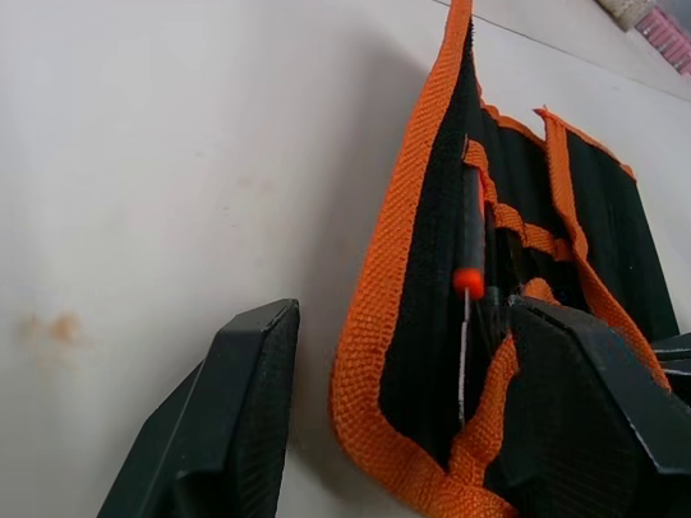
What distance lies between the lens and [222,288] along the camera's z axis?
102 millimetres

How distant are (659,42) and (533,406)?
54.6 cm

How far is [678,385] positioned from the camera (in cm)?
15.1

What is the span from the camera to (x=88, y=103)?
10.6 centimetres

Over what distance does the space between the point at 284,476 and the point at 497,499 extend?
0.044m

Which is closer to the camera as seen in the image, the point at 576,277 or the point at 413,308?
the point at 413,308

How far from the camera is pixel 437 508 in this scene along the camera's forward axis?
0.314 ft

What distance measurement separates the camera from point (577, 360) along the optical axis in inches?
2.71

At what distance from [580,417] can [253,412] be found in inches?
1.73

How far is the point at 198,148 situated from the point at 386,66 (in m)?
0.091

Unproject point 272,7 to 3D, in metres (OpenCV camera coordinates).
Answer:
(-0.023, -0.081, 0.162)

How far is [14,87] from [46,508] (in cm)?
7.7

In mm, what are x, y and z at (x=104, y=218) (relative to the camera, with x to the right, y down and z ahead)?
(-45, -8, 96)

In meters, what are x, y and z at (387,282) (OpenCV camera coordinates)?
(0.008, 0.005, 0.102)

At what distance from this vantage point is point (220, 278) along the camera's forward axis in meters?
0.103

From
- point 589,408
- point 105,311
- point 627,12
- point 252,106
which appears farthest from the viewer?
point 627,12

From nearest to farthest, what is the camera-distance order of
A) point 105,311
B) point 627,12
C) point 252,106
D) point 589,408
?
1. point 589,408
2. point 105,311
3. point 252,106
4. point 627,12

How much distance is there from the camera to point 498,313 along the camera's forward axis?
0.123m

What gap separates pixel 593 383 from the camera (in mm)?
64

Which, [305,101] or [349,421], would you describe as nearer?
[349,421]

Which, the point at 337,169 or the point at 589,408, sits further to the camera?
the point at 337,169

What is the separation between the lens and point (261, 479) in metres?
0.069

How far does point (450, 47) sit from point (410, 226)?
67mm
